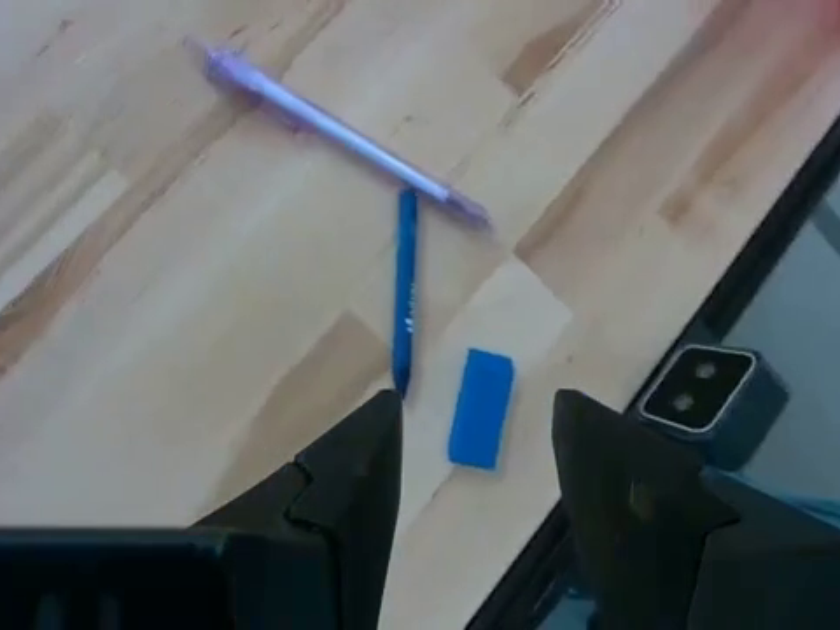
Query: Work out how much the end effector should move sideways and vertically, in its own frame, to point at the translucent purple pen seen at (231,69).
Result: left by 9.2 centimeters, up by 7.3 centimeters
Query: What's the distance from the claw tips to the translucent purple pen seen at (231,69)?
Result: 18.8 centimeters
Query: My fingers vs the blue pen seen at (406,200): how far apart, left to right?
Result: left by 2.3 centimeters
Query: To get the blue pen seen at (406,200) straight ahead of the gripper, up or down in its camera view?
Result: up
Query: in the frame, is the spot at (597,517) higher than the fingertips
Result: no
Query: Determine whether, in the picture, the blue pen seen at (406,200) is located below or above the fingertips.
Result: above
